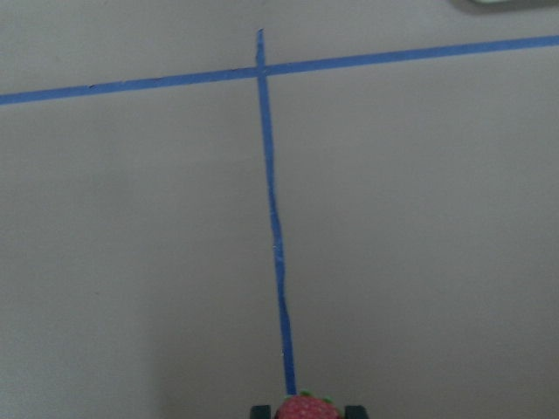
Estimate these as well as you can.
What's the range from the camera to the spot at 450,341?
Options: 621 mm | 397 mm | 161 mm | 253 mm
-> 397 mm
In this image, is the spot at 306,344 over 650 mm away from the camera?
Options: No | Yes
-> No
What's the distance between the spot at 208,98 and the spot at 498,137?
Options: 160 mm | 286 mm | 89 mm
-> 286 mm
What is the distance between the camera and the spot at 138,342?
Options: 398 mm | 875 mm | 181 mm | 1925 mm
-> 398 mm
Please report the distance between the lens and the spot at 208,98.
Options: 1088 mm | 554 mm | 395 mm | 776 mm
-> 395 mm
